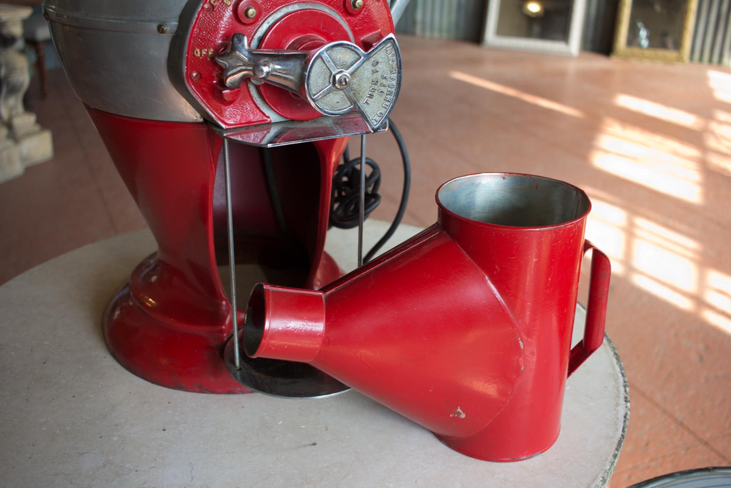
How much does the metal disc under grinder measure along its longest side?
Roughly 4.4 inches
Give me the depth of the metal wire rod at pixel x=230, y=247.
Roughly 34.8 inches
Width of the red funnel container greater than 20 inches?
No
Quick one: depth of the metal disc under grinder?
Roughly 36.5 inches
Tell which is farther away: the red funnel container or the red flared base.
The red flared base
